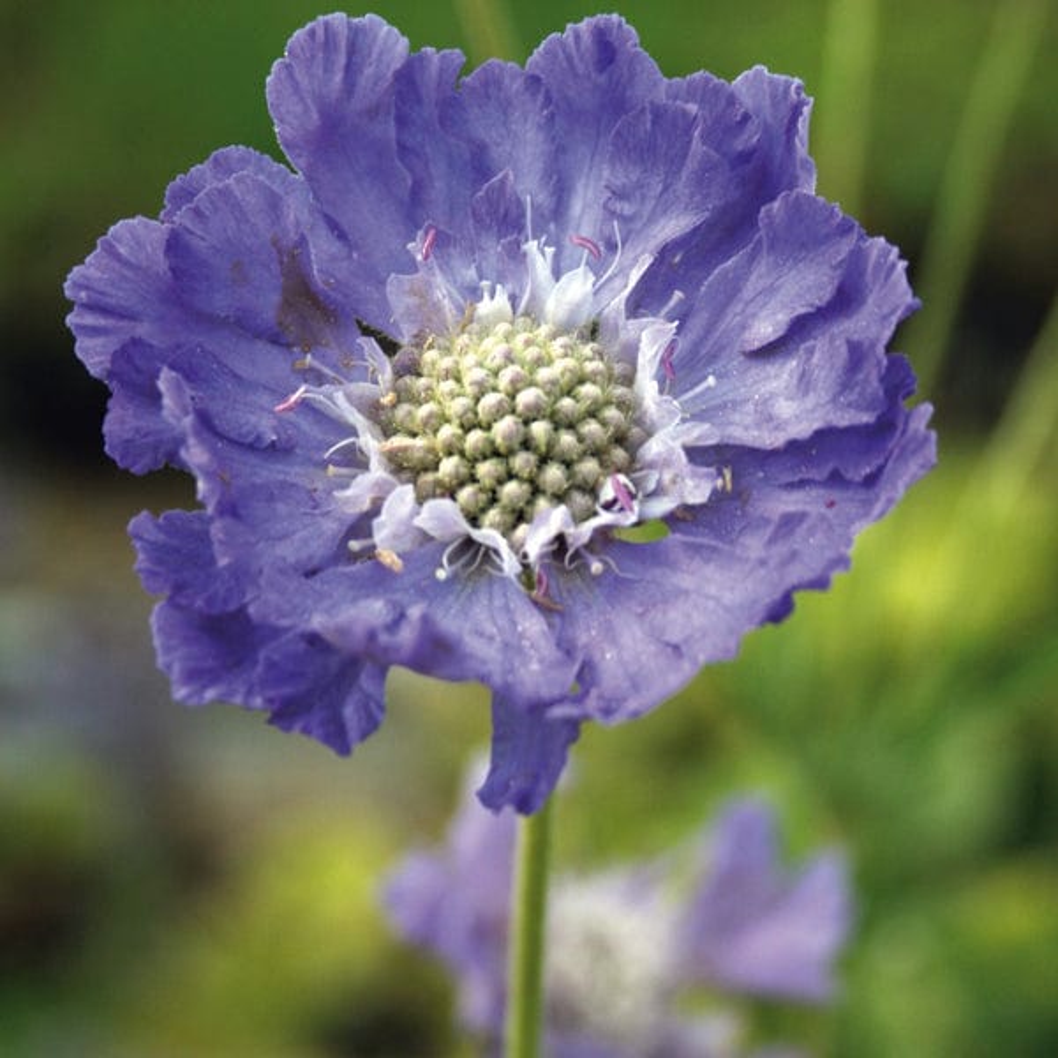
Let's figure out how wide the flower disc florets located at (512, 422) is. (Unit: meters) Answer in JSON.
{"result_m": 0.021}

How long is the blue petal located at (427, 621), measured along its longest visible side? (Unit: meters) Answer in JSON.
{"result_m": 0.024}

What's the grasp width for the scabiosa flower located at (496, 388)? (Unit: meters) Answer in JSON.
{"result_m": 0.064}

